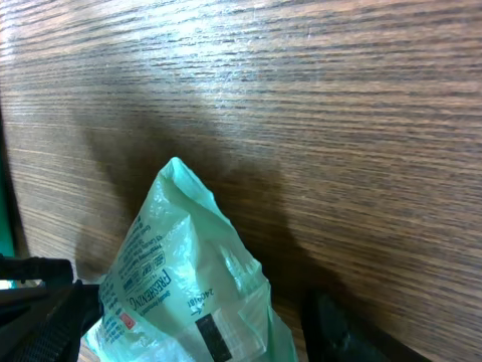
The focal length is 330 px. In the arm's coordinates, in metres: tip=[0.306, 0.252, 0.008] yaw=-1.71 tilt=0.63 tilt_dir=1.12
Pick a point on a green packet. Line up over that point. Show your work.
Green packet: at (185, 296)
Going straight down, the gripper lands at: (193, 300)
Offset right in the picture ≈ 0.005 m (measured parallel to the ground, though from here the point appears left of the landing spot)
Offset up in the picture ≈ 0.009 m
Picture right, in the arm's axes = (cos(yaw), sin(yaw)) = (cos(-1.71), sin(-1.71)) = (-0.139, -0.990)
Picture up, in the arm's axes = (-sin(yaw), cos(yaw)) = (0.990, -0.139)
Move = offset right × picture right + offset up × picture up = 0.005 × (-0.139, -0.990) + 0.009 × (0.990, -0.139) = (0.008, -0.006) m
Target = tip + move = (0.306, 0.252) + (0.008, -0.006) = (0.314, 0.246) m
Distance to move = √(0.008² + (-0.006)²) = 0.010 m
Lined up to begin with (within 0.02 m)? 0.010 < 0.02, so yes
